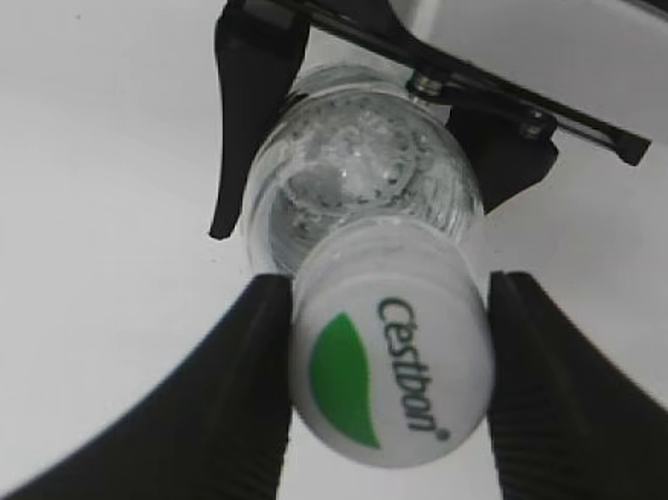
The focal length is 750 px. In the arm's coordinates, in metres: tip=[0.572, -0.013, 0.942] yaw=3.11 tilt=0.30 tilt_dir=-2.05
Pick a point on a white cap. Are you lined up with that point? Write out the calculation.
White cap: at (391, 355)
Spot straight below the gripper: (393, 331)
Error right in the image ≈ -0.003 m
Error up in the image ≈ 0.002 m
Image right, in the arm's axes = (cos(yaw), sin(yaw)) = (cos(3.11), sin(3.11)) = (-1.000, 0.032)
Image up, in the arm's axes = (-sin(yaw), cos(yaw)) = (-0.032, -1.000)
Move = error right × image right + error up × image up = -0.003 × (-1.000, 0.032) + 0.002 × (-0.032, -1.000) = (0.003, -0.002) m
Target = tip + move = (0.572, -0.013) + (0.003, -0.002) = (0.575, -0.015) m
Length of the move = √(0.003² + (-0.002)²) = 0.004 m
Lined up (within 0.02 m)? 0.004 < 0.02, so yes
